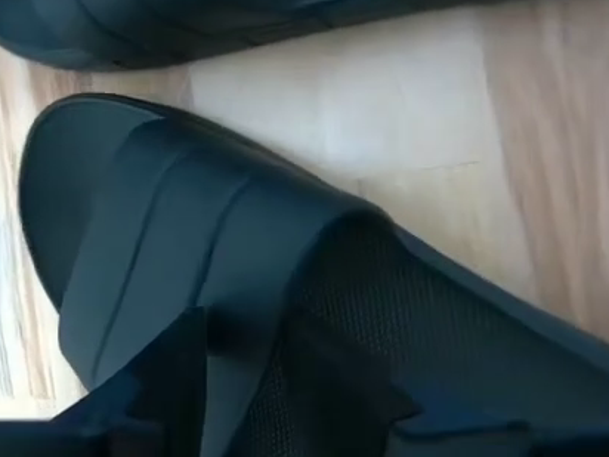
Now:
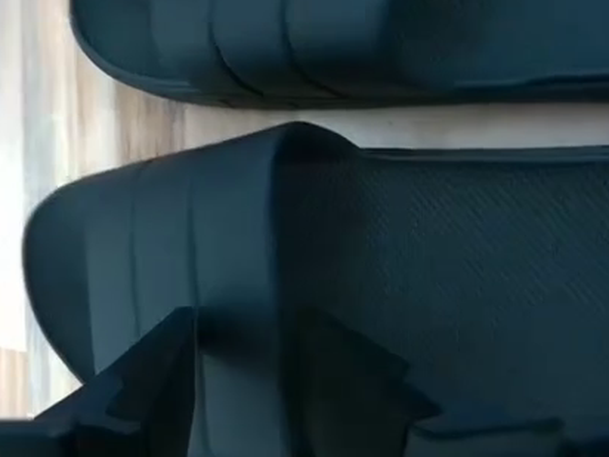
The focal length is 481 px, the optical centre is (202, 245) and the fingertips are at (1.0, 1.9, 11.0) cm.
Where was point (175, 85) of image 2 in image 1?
[70, 52]
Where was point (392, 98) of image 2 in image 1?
[251, 29]
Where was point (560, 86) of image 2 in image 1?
out of view
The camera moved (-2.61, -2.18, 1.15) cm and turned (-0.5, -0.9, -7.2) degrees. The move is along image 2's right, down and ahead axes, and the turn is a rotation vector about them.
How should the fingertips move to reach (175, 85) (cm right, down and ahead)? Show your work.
In image 1: (70, 52)
Lens distortion: small
Without the rotation = (70, 52) rotated by (0.5, 0.9, 7.2) degrees = (103, 33)
Shift in x = 103 − 175 = -72 px
Pixels from centre = 103 − 202 = -99 px
Depth = (focal length × move right − pixels from centre × move ahead) ÷ shift = (481 × (-2.61) − (-99) × 1.15) ÷ (-72) = (-1255.41 − (-113.85)) ÷ (-72) = -1141.56 ÷ (-72) = 15.9 cm
Right of the camera = (x − centre x) × depth ÷ focal length = (175 − 202) × 15.9 ÷ 481 = -0.9 cm
Down from the camera = (y − centre y) × depth ÷ focal length = (85 − 245) × 15.9 ÷ 481 = -5.3 cm
From the fingertips = (right, down, depth) − fingertips = (-0.9, -5.3, 15.9) − (1.0, 1.9, 11.0) = (-1.9, -7.2, 4.9) cm
Between the fingers? no
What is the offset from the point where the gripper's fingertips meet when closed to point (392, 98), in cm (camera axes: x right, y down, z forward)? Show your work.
In image 1: (251, 29)
Lens distortion: small
Without the rotation = (251, 29) rotated by (0.5, 0.9, 7.2) degrees = (286, 32)
Shift in x = 286 − 392 = -106 px
Pixels from centre = 286 − 202 = 84 px
Depth = (focal length × move right − pixels from centre × move ahead) ÷ shift = (481 × (-2.61) − 84 × 1.15) ÷ (-106) = (-1255.41 − 96.6) ÷ (-106) = -1352.01 ÷ (-106) = 12.8 cm
Right of the camera = (x − centre x) × depth ÷ focal length = (392 − 202) × 12.8 ÷ 481 = 5.1 cm
Down from the camera = (y − centre y) × depth ÷ focal length = (98 − 245) × 12.8 ÷ 481 = -3.9 cm
From the fingertips = (right, down, depth) − fingertips = (5.1, -3.9, 12.8) − (1.0, 1.9, 11.0) = (4.1, -5.8, 1.8) cm
Between the fingers? no
